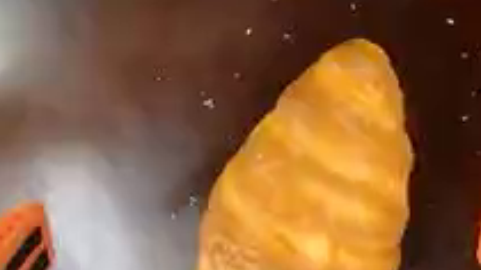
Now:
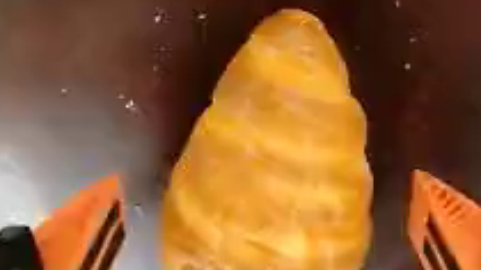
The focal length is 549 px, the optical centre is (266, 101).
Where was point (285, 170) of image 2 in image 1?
[324, 175]
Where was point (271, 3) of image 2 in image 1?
[348, 33]
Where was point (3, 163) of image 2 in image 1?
[92, 137]
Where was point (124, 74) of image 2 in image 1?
[211, 74]
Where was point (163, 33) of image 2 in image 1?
[251, 45]
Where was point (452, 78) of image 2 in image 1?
out of view
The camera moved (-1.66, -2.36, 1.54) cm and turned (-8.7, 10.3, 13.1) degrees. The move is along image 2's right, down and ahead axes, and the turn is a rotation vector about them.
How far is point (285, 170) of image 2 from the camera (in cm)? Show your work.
In image 1: (324, 175)
Lens distortion: small
Corrected for the turn = (324, 175) rotated by (8.7, -10.3, -13.1) degrees = (231, 88)
Parallax in y = 88 - 170 = -82 px
Pixels from centre = 88 - 101 = -13 px
Depth = (focal length * move down - pixels from centre * move ahead) / parallax = (549 * (-2.36) - (-13) * 1.54) / (-82) = (-1295.64 - (-20.02)) / (-82) = -1275.62 / (-82) = 15.6 cm
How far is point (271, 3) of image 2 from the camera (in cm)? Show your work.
In image 1: (348, 33)
Lens distortion: small
Corrected for the turn = (348, 33) rotated by (8.7, -10.3, -13.1) degrees = (223, -59)
Parallax in y = -59 - 3 = -62 px
Pixels from centre = -59 - 101 = -160 px
Depth = (focal length * move down - pixels from centre * move ahead) / parallax = (549 * (-2.36) - (-160) * 1.54) / (-62) = (-1295.64 - (-246.4)) / (-62) = -1049.24 / (-62) = 16.9 cm
